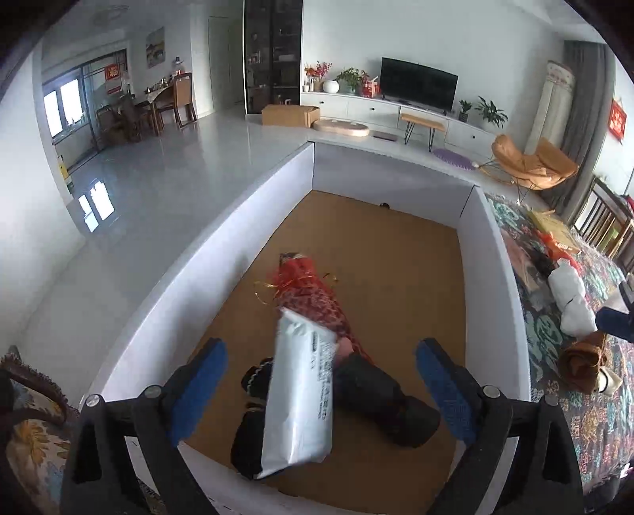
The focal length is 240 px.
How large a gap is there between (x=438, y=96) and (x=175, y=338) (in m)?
3.05

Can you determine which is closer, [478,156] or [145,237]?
[145,237]

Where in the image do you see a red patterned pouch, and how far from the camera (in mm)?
(313, 289), 243 mm

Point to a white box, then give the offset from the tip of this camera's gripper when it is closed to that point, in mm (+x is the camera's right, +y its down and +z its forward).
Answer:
(254, 222), offset (-82, -97, 160)

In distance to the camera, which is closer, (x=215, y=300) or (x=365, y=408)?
(x=365, y=408)

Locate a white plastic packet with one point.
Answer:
[305,400]

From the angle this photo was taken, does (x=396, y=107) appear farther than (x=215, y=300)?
Yes

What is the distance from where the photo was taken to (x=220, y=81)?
2.74 m

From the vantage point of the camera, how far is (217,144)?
2197 millimetres

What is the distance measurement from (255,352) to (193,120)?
4.16 metres

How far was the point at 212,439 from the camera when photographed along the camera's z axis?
0.17 metres

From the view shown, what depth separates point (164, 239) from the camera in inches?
50.78

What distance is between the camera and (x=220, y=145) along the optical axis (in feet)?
7.17

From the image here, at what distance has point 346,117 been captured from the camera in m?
2.41

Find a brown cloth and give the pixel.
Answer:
[587, 357]

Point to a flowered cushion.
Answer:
(28, 436)

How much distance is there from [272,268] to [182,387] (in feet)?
0.80

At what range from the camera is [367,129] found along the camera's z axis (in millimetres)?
2250

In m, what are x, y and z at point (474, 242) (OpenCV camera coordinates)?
(0.220, -0.043, 0.298)

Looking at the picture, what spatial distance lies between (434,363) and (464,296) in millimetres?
256

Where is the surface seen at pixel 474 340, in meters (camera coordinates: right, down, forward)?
(0.173, 0.076, 0.228)

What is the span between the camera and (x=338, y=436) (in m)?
0.18
